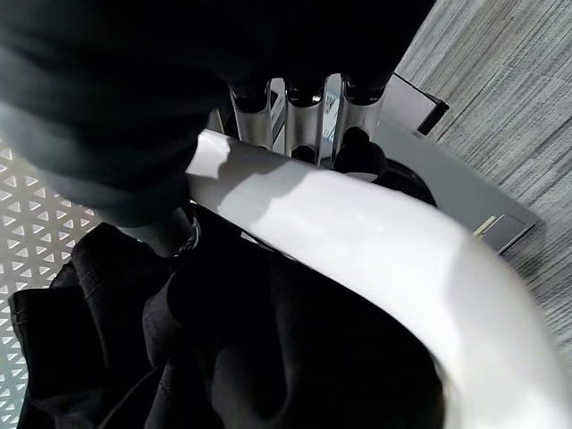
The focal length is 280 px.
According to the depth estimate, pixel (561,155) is 25.3 in from the camera.
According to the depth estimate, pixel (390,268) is 2.8 in from the camera.
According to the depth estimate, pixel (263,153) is 3.6 in from the camera.
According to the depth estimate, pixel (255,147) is 3.7 in from the camera.
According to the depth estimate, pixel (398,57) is 3.4 in from the camera.
